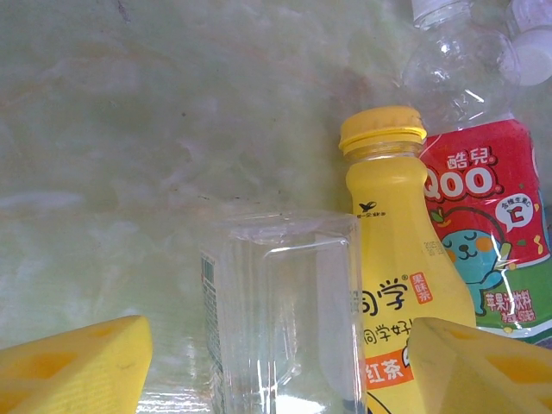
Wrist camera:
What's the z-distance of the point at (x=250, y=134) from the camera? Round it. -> Somewhere near 17 cm.
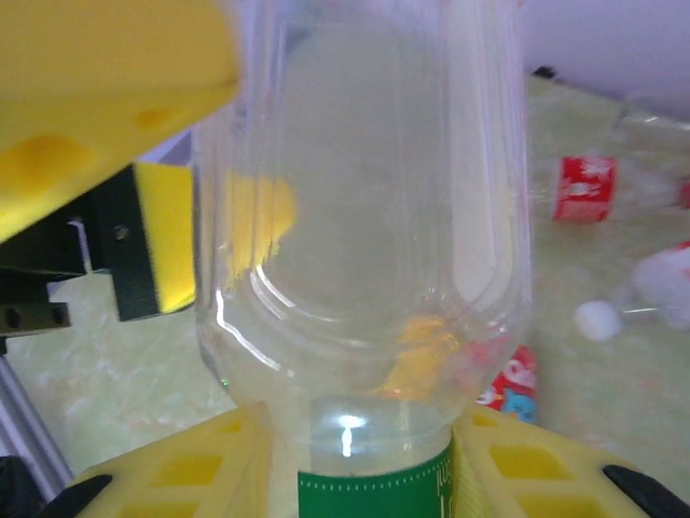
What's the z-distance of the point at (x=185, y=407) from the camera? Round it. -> Somewhere near 44 cm.
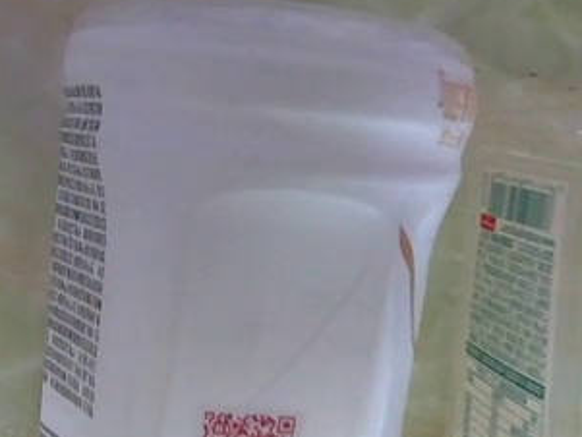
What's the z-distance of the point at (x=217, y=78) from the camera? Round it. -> Somewhere near 11 cm.
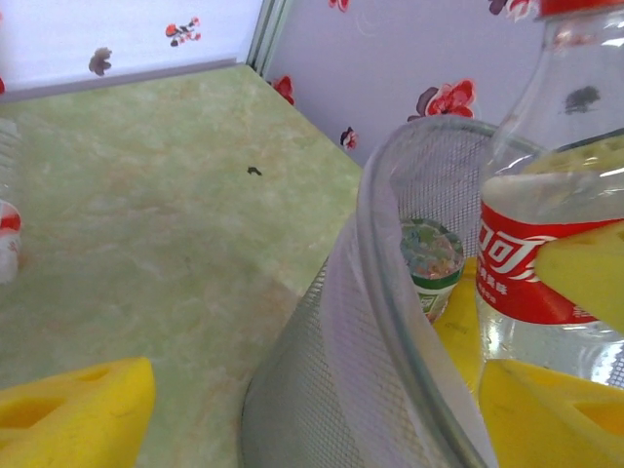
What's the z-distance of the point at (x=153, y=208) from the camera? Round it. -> Somewhere near 45 cm.
